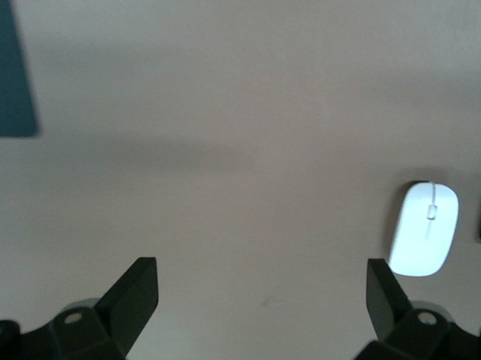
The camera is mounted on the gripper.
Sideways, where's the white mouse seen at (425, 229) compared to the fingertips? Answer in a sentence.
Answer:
To line the gripper up with the white mouse seen at (425, 229), it needs to move 15.5 cm right.
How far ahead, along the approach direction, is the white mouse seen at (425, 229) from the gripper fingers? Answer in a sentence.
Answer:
Counting only the direction the gripper points, the white mouse seen at (425, 229) is ahead of the jaw tips by 19.7 cm.
